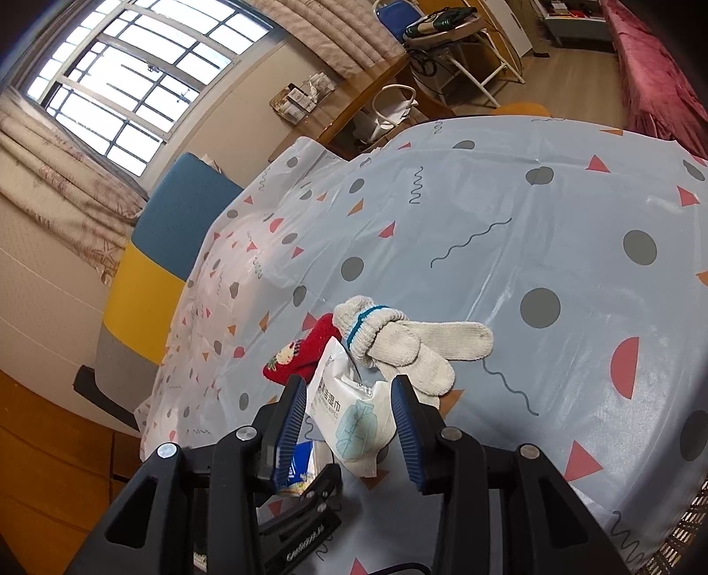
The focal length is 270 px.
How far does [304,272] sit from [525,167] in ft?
1.02

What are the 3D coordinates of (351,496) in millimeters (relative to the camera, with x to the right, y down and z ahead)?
(3, 159, 192)

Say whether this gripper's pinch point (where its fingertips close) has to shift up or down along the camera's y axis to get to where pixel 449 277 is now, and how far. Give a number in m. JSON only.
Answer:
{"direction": "up", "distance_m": 0.064}

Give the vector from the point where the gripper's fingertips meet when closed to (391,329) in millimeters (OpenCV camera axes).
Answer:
(31, -21, 69)

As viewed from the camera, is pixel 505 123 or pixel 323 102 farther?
pixel 323 102

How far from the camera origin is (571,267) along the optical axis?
0.15m

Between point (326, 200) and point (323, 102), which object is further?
point (323, 102)

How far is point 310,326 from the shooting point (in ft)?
1.08

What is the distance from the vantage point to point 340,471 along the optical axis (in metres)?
0.20

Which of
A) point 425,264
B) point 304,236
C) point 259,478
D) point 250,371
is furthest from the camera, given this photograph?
point 304,236

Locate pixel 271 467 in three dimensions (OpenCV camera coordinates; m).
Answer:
(-0.021, 0.044, 0.064)

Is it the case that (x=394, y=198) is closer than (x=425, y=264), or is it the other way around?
(x=425, y=264)

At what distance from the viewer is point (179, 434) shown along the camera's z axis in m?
0.52

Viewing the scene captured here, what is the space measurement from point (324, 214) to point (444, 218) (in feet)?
0.76

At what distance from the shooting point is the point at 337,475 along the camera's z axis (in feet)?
0.65

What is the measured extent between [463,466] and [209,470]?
0.236 feet

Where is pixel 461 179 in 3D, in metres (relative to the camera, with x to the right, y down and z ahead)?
(0.124, -0.140, 0.252)

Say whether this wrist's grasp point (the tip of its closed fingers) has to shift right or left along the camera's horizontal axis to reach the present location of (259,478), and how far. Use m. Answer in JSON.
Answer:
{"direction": "left", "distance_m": 0.025}

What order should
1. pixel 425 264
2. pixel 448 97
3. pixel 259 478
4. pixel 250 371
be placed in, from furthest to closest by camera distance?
pixel 448 97 → pixel 250 371 → pixel 425 264 → pixel 259 478

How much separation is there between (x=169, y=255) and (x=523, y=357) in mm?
992

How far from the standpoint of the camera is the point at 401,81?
2.066 feet

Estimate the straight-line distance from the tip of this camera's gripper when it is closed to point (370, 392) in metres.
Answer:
0.07

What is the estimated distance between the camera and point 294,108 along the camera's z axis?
923 millimetres

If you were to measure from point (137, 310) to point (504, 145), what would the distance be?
1140 millimetres

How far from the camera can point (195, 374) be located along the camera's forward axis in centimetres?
59.6

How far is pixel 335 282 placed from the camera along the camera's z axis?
33.0 cm

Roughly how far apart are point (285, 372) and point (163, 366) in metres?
0.88
